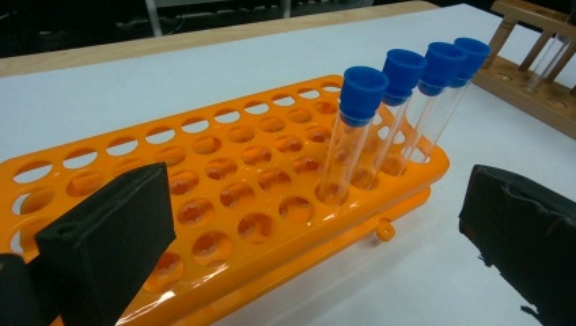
- In screen terms, is the orange rack @ <241, 147> up or down from the wooden stand @ <503, 78>?
A: up
B: down
- B
- Picture-wise, does getting the orange rack @ <241, 147> to the blue cap @ <364, 84> require moving it down or up?
A: down
B: up
- B
- If the robot picked up the orange rack @ <241, 147>, would it need to carry it left or right to reach the wooden stand @ <503, 78>?
A: left
B: right
- B
- Is the width of the blue cap @ <364, 84> small enough for fingers that open to 3 cm?
A: No
B: Yes
- B
- Compared with the blue cap @ <364, 84>, is the wooden stand @ <503, 78> further right or left in the photo?
A: left
B: right
- B
- Look at the orange rack @ <241, 147>. Is the blue cap @ <364, 84> closer to the camera than that, or farther?
A: farther
B: closer
- B
- When the wooden stand @ <503, 78> is moved over to the blue cap @ <364, 84>, does it end up farther from the camera or closer to it?
A: closer
B: farther
- A
